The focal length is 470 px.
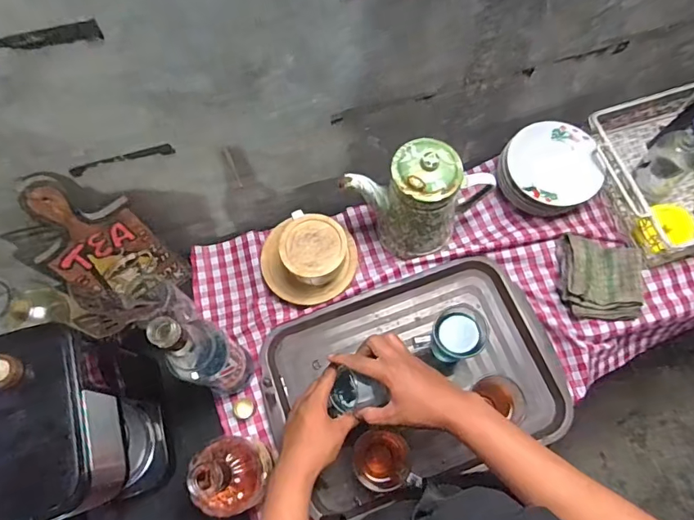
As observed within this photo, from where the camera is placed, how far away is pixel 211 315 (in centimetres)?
77.7

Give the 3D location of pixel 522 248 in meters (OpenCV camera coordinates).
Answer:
(0.290, -0.018, 0.781)

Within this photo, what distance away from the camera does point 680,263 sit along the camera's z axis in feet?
2.445

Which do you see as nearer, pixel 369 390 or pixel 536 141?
pixel 369 390

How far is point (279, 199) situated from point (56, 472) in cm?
46.1

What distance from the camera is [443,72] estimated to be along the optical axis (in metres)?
0.609

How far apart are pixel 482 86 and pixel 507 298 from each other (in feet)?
1.078

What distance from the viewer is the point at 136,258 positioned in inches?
27.77

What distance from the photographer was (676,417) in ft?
4.618

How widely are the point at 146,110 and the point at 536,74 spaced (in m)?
0.523

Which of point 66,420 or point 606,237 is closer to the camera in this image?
point 66,420

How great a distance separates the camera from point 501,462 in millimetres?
483

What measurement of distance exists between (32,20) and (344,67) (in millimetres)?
307

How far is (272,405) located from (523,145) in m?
0.570

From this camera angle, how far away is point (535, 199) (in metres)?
0.719

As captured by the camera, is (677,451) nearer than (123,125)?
No

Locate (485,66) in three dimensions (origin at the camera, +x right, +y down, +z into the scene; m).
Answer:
(0.183, -0.256, 0.623)

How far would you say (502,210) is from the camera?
80.5 cm

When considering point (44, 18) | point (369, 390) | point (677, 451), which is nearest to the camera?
point (44, 18)

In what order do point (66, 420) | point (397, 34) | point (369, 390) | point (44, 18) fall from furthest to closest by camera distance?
1. point (369, 390)
2. point (397, 34)
3. point (66, 420)
4. point (44, 18)

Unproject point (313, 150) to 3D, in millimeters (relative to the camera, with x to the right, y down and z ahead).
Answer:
(-49, -159, 683)

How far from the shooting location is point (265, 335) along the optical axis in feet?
2.472

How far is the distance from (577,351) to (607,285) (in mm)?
112
